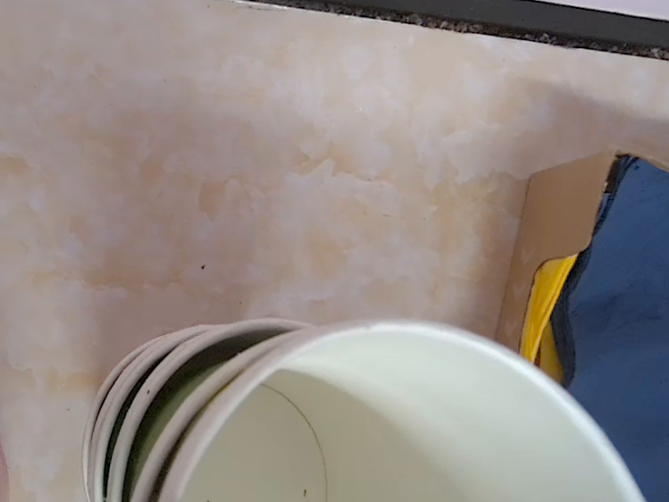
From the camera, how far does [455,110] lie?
1.373 feet

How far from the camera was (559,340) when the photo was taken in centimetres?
38.3

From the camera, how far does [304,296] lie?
357 millimetres

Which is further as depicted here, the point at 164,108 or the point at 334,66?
the point at 334,66

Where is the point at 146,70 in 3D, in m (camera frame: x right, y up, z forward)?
(-0.108, 0.099, 0.329)

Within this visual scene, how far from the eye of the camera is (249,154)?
35.2 cm

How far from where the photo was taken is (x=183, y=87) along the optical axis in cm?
33.8

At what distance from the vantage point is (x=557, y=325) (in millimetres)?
386

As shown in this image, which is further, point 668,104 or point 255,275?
point 668,104

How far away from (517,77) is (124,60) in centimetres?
26.0

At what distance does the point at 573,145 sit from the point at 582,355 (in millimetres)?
143

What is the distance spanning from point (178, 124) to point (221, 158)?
0.031 meters

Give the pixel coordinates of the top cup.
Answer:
[443, 496]

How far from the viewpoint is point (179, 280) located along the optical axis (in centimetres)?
32.5

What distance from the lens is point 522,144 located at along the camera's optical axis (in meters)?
0.437

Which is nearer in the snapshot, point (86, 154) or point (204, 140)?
point (86, 154)

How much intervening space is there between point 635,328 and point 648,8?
0.818 ft

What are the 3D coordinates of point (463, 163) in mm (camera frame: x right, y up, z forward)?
(74, 53, 416)
